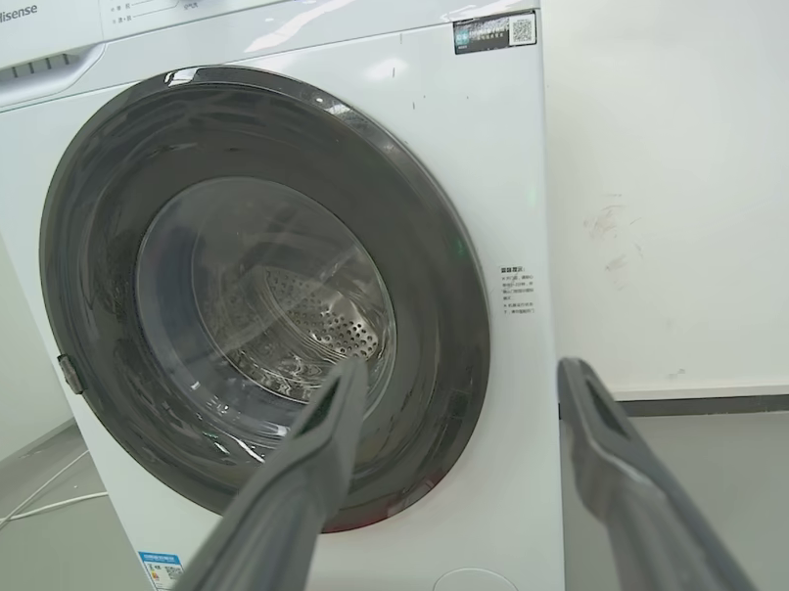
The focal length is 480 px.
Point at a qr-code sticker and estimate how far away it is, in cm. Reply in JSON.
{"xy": [495, 30], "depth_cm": 38.1}
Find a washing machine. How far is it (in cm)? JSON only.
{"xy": [506, 468], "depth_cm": 53.4}
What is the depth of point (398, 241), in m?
0.425
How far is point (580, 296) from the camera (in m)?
1.066
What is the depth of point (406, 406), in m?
0.490
